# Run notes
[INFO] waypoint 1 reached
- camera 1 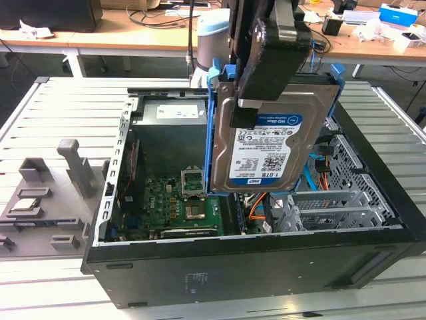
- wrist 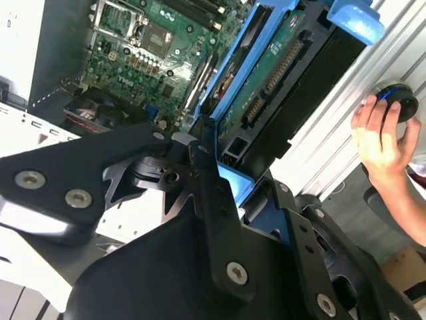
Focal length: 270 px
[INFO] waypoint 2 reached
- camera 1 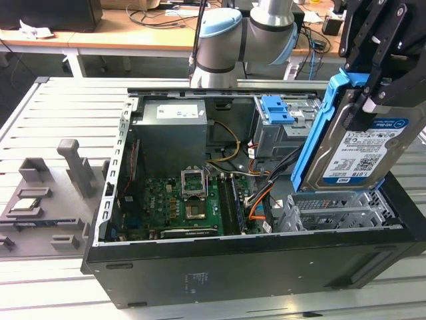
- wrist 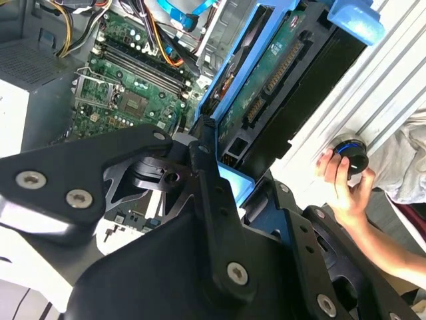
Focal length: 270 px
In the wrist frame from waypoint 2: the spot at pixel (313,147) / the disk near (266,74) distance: 0.433 m.
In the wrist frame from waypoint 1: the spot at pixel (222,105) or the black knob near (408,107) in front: The spot at pixel (222,105).
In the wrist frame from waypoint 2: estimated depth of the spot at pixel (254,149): 0.126 m.
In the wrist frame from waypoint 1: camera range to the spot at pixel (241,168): 0.132 m.
